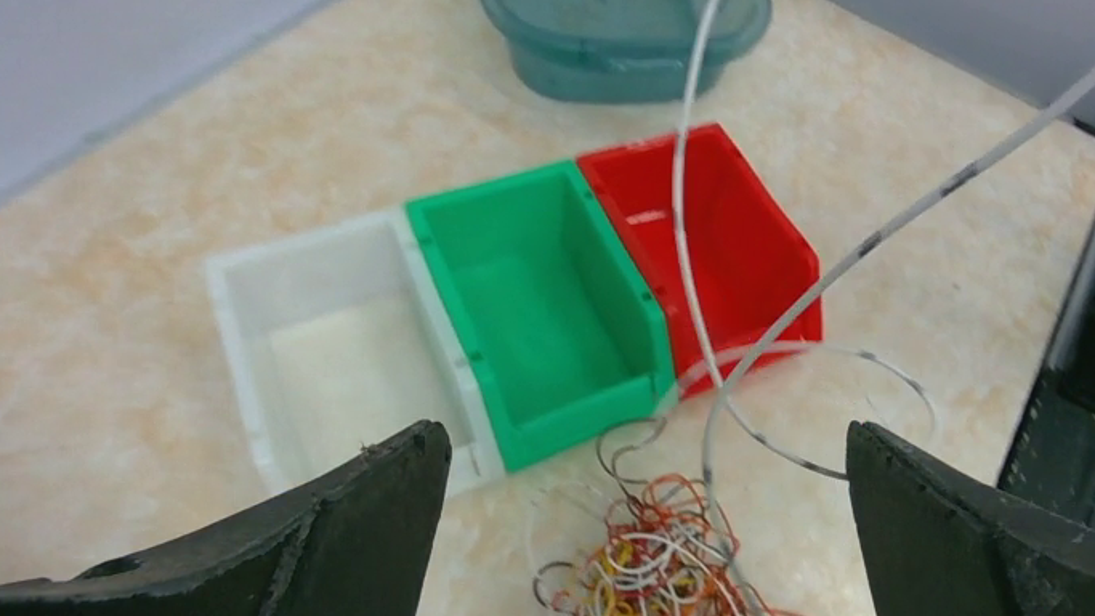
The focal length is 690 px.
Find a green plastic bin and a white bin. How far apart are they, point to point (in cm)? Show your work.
Green plastic bin: pixel (550, 303), depth ≈ 51.1 cm
White bin: pixel (347, 364), depth ≈ 46.8 cm
Gap in the image plane ≈ 14.0 cm
Depth gap = 51.1 − 46.8 = 4.3 cm
Straight-line distance = √(gap in the image plane² + depth gap²) = √(14.0² + 4.3²) = 14.6 cm
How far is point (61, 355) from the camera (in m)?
0.444
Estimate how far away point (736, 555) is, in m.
0.446
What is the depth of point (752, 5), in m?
0.600
